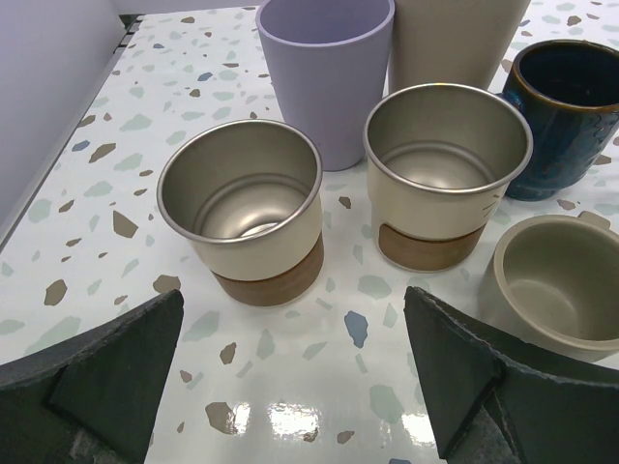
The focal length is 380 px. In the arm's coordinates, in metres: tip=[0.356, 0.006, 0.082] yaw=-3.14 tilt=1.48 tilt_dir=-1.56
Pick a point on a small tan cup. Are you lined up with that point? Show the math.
Small tan cup: pixel (548, 289)
Where the gripper would land if lowered straight down: (315, 357)
Offset right in the picture: about 0.130 m
Offset up in the picture: about 0.029 m
Picture right, in the arm's axes = (cos(yaw), sin(yaw)) = (cos(-3.14), sin(-3.14)) = (-1.000, -0.002)
Picture up, in the arm's axes = (-sin(yaw), cos(yaw)) = (0.002, -1.000)
Move = offset right * picture right + offset up * picture up = 0.130 * (-1.000, -0.002) + 0.029 * (0.002, -1.000) = (-0.130, -0.029) m
New position = tip + move = (0.356, 0.006) + (-0.130, -0.029) = (0.226, -0.023) m
Length of the move = sqrt((-0.130)^2 + (-0.029)^2) = 0.133 m
Lined up (within 0.02 m)? 0.133 >= 0.02, so no
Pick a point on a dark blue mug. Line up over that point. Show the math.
Dark blue mug: pixel (562, 84)
Where the gripper would land if lowered straight down: (315, 357)
Offset right in the picture: about 0.159 m
Offset up in the picture: about 0.140 m
Picture right, in the arm's axes = (cos(yaw), sin(yaw)) = (cos(-3.14), sin(-3.14)) = (-1.000, -0.002)
Picture up, in the arm's axes = (-sin(yaw), cos(yaw)) = (0.002, -1.000)
Move = offset right * picture right + offset up * picture up = 0.159 * (-1.000, -0.002) + 0.140 * (0.002, -1.000) = (-0.159, -0.140) m
New position = tip + move = (0.356, 0.006) + (-0.159, -0.140) = (0.197, -0.134) m
Length of the move = sqrt((-0.159)^2 + (-0.140)^2) = 0.212 m
Lined up before the move (within 0.02 m)? 0.212 >= 0.02, so no
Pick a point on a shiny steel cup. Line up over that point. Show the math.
Shiny steel cup: pixel (237, 190)
Where the gripper would land if lowered straight down: (315, 357)
Offset right in the picture: about -0.042 m
Offset up in the picture: about 0.089 m
Picture right, in the arm's axes = (cos(yaw), sin(yaw)) = (cos(-3.14), sin(-3.14)) = (-1.000, -0.002)
Picture up, in the arm's axes = (-sin(yaw), cos(yaw)) = (0.002, -1.000)
Move = offset right * picture right + offset up * picture up = -0.042 * (-1.000, -0.002) + 0.089 * (0.002, -1.000) = (0.042, -0.089) m
New position = tip + move = (0.356, 0.006) + (0.042, -0.089) = (0.398, -0.083) m
Length of the move = sqrt(0.042^2 + (-0.089)^2) = 0.098 m
Lined up before the move (within 0.02 m)? 0.098 >= 0.02, so no
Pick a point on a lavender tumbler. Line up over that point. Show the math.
Lavender tumbler: pixel (325, 47)
Where the gripper would land if lowered straight down: (315, 357)
Offset right in the picture: about 0.018 m
Offset up in the picture: about 0.120 m
Picture right, in the arm's axes = (cos(yaw), sin(yaw)) = (cos(-3.14), sin(-3.14)) = (-1.000, -0.002)
Picture up, in the arm's axes = (-sin(yaw), cos(yaw)) = (0.002, -1.000)
Move = offset right * picture right + offset up * picture up = 0.018 * (-1.000, -0.002) + 0.120 * (0.002, -1.000) = (-0.018, -0.120) m
New position = tip + move = (0.356, 0.006) + (-0.018, -0.120) = (0.338, -0.114) m
Length of the move = sqrt((-0.018)^2 + (-0.120)^2) = 0.121 m
Lined up before the move (within 0.02 m)? 0.121 >= 0.02, so no
